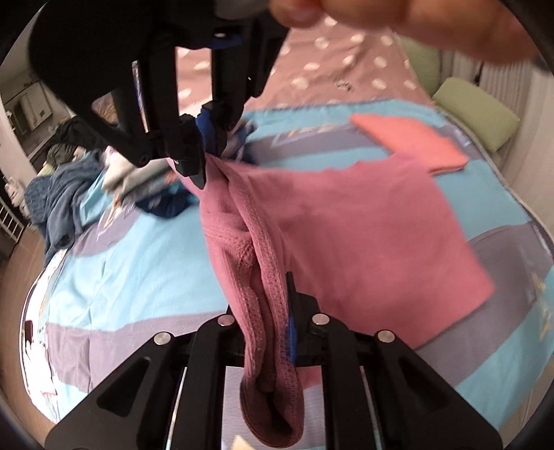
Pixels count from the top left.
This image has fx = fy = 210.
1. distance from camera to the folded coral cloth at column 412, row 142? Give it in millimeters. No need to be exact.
331
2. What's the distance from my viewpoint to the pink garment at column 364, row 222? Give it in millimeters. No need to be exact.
249
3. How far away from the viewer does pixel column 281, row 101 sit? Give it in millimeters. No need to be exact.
665
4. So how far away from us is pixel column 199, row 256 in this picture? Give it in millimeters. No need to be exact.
274
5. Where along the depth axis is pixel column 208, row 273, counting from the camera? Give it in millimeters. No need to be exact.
256
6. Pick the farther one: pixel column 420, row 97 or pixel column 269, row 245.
pixel column 420, row 97
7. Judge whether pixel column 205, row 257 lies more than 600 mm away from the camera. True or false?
false
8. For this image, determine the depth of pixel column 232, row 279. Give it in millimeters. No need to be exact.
91
